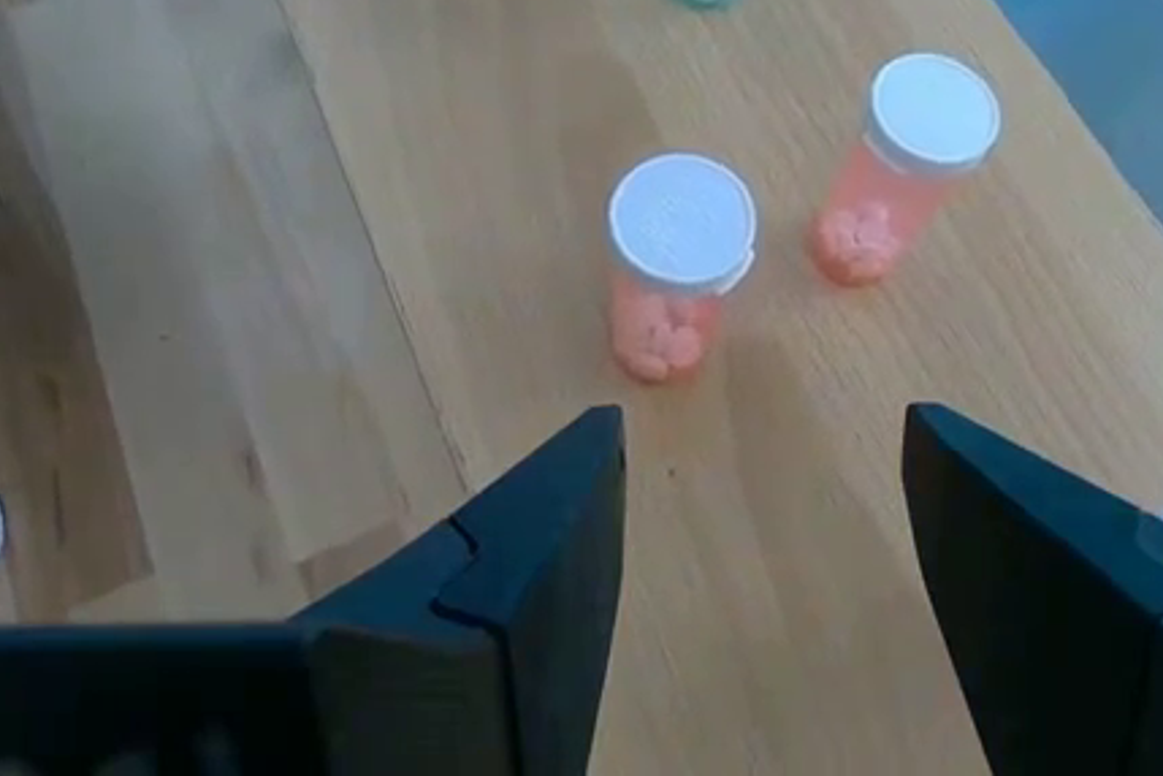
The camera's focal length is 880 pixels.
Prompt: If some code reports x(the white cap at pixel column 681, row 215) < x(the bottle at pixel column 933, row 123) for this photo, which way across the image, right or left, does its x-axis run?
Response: right

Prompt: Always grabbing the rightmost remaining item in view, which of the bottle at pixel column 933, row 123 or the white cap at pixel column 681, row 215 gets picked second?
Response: the white cap

